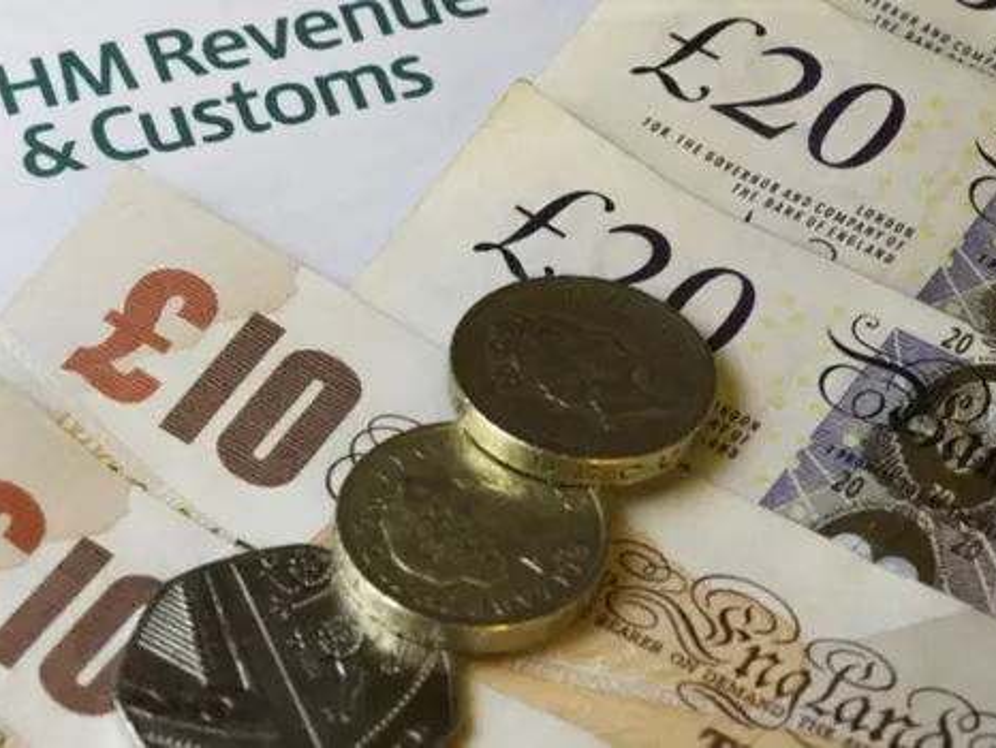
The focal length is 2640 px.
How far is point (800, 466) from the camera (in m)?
0.230
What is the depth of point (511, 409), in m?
0.221
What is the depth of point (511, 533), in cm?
21.6
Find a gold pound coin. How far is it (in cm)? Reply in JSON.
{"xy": [464, 546], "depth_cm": 21.5}
